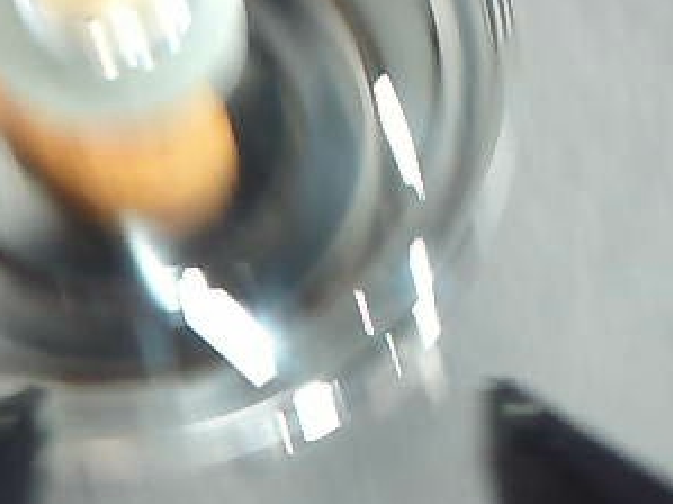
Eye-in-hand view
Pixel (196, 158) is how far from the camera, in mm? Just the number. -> 321
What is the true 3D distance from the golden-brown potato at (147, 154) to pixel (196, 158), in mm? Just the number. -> 29
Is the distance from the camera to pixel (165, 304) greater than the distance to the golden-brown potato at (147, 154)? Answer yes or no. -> Yes.
